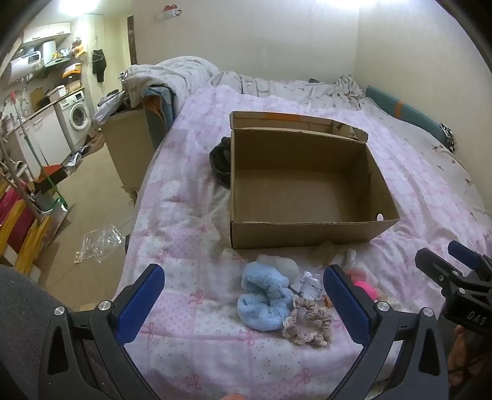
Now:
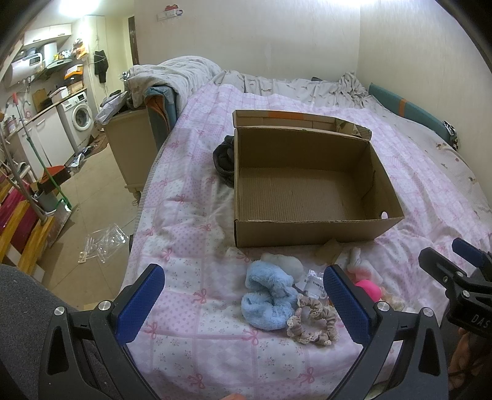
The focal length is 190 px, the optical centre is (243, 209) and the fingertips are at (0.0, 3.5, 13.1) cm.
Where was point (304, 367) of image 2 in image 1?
[300, 368]
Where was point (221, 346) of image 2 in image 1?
[217, 346]
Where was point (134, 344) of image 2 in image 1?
[132, 345]
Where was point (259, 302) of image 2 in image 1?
[255, 303]
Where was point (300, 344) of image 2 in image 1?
[296, 344]
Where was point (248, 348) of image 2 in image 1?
[244, 349]
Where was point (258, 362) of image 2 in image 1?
[254, 363]
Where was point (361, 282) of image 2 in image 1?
[357, 283]
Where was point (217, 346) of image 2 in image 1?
[213, 347]
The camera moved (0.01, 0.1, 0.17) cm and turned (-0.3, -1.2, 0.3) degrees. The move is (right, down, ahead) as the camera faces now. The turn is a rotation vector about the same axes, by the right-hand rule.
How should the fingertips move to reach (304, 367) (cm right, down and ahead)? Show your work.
In image 1: (300, 368)
Lens distortion: too large to triangulate
Depth ≈ 15.5 cm
Right of the camera ≈ 7.1 cm
Down from the camera ≈ 18.4 cm
From the fingertips = (right, down, depth) − fingertips = (7.1, 18.4, 15.5) − (0.0, 3.5, 13.1) = (7.1, 14.9, 2.4) cm
Between the fingers? no
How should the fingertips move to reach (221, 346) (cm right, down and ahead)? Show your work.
In image 1: (217, 346)
Lens distortion: too large to triangulate
Depth ≈ 17.9 cm
Right of the camera ≈ -2.6 cm
Down from the camera ≈ 15.9 cm
From the fingertips = (right, down, depth) − fingertips = (-2.6, 15.9, 17.9) − (0.0, 3.5, 13.1) = (-2.6, 12.4, 4.8) cm
Between the fingers? no
